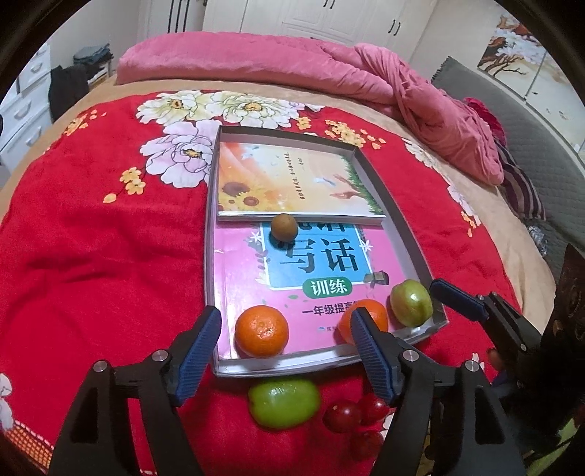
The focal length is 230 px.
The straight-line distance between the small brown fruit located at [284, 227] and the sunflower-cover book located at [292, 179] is 0.09 metres.
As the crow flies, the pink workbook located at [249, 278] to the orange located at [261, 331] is 0.06 metres.
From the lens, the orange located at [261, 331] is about 0.14 metres away.
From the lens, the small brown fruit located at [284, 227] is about 0.21 metres away.
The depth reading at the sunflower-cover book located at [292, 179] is 0.27 metres.
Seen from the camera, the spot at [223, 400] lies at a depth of 0.13 metres.
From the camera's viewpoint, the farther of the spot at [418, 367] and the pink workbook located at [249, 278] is the pink workbook located at [249, 278].
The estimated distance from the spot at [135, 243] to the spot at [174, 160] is 0.12 metres.
